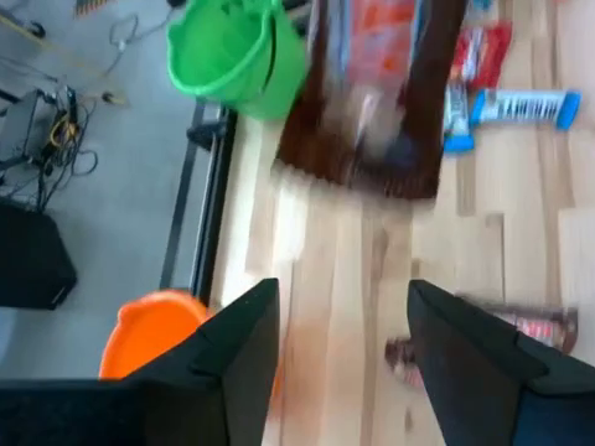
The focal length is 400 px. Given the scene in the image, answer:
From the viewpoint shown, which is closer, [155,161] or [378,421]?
[378,421]

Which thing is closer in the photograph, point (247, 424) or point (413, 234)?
point (247, 424)

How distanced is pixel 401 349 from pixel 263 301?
0.32 metres

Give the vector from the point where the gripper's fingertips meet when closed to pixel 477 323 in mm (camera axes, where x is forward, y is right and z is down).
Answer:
(-32, 22, 0)

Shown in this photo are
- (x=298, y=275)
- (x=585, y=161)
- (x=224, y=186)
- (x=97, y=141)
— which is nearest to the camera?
(x=585, y=161)

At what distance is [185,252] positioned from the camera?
1842 millimetres

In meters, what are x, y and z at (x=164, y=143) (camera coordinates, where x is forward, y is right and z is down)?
(2.148, -0.706, -0.424)

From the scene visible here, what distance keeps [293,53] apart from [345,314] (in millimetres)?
311

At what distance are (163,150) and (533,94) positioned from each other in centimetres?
201.5

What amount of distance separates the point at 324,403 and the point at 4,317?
2888 mm

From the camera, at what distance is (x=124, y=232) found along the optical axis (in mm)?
2134

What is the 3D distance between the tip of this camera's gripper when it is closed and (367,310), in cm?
32.6

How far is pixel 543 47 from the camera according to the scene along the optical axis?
1.288 ft

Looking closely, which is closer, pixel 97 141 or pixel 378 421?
pixel 378 421

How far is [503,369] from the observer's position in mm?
62

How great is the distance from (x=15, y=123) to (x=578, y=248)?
3510 millimetres

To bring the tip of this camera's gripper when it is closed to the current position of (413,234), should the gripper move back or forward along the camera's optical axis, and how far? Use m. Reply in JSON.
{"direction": "forward", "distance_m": 0.307}

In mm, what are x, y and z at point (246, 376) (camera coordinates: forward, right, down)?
(70, -9, 27)

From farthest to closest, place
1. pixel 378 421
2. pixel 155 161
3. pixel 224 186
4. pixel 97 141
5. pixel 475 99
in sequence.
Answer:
pixel 97 141 > pixel 155 161 > pixel 224 186 > pixel 475 99 > pixel 378 421

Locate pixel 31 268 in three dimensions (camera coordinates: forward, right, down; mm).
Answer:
(2054, -1349, 230)

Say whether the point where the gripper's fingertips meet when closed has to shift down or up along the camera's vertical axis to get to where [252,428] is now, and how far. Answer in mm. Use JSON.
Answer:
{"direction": "down", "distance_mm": 19}

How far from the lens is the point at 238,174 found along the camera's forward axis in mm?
576

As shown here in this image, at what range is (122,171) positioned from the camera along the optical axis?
2286 millimetres

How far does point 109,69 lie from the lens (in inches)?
104.92

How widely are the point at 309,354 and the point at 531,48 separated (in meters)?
0.40

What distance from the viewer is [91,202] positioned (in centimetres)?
237.8

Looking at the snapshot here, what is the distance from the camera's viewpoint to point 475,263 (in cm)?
37.5
